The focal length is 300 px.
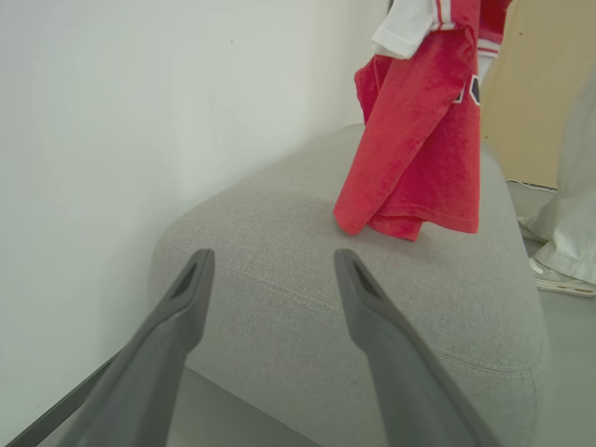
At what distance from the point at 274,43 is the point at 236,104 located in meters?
0.18

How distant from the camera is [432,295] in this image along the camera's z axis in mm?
327

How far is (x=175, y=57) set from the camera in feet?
1.55

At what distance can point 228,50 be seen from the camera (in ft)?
1.86

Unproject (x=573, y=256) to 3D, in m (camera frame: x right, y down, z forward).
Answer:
(0.742, 0.089, 0.819)

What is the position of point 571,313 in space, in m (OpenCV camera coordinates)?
(0.746, 0.246, 0.820)

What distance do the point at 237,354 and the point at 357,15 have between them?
115.6cm

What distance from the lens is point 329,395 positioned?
329mm

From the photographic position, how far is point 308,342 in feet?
1.07

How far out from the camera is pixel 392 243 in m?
0.39

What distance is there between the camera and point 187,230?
40.8cm

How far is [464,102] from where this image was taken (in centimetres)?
30.1

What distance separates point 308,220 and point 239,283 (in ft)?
0.44

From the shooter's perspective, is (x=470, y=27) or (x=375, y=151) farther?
(x=375, y=151)

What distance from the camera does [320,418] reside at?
0.35m

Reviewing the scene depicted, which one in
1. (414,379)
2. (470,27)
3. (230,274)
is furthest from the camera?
(230,274)

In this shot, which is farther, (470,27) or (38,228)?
(38,228)

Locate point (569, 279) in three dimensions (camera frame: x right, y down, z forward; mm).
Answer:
(797, 165, 889)

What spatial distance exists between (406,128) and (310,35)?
25.27 inches

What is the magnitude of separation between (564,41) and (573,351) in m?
2.01

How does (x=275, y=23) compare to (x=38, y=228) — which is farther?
(x=275, y=23)

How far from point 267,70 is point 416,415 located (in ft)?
2.47

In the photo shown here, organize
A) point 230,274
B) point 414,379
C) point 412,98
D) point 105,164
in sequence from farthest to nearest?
1. point 105,164
2. point 230,274
3. point 412,98
4. point 414,379
